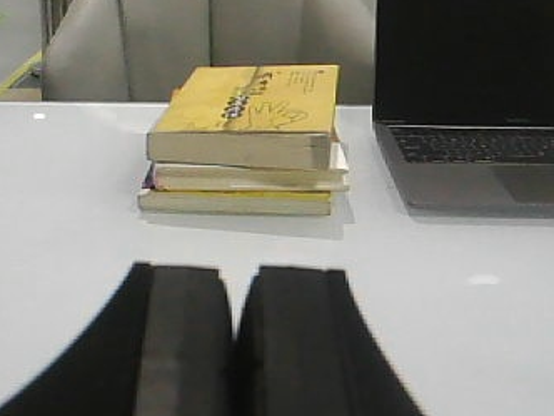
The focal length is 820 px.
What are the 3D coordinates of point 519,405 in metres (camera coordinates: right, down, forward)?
(0.125, 0.100, 0.441)

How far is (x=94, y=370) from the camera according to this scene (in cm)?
8.8

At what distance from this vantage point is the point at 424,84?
82.8 cm

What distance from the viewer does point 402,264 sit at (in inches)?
22.79

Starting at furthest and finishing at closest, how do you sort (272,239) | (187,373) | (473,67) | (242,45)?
(242,45), (473,67), (272,239), (187,373)

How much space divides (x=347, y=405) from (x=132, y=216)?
1.870 ft

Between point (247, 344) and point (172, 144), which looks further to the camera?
point (172, 144)

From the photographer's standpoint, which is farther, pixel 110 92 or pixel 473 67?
pixel 110 92

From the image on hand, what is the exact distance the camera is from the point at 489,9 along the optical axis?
809 mm

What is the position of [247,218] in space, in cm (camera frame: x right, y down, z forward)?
(-2.3, 0.8, 64.2)

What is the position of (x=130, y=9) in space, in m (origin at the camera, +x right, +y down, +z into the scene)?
(-0.206, -0.280, 1.128)

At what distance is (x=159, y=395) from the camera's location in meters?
0.086

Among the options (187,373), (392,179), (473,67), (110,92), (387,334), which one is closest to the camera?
(187,373)

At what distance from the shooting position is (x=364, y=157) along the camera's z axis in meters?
0.772

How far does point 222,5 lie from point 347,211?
0.618m

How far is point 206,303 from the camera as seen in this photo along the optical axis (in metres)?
0.106

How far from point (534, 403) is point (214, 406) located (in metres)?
0.392

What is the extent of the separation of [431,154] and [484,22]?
0.526ft

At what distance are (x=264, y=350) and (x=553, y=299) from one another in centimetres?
48.3

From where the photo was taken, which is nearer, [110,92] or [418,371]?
[418,371]

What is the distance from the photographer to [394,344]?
488mm

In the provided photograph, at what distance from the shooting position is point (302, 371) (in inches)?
3.55

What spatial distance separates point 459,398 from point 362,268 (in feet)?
0.477
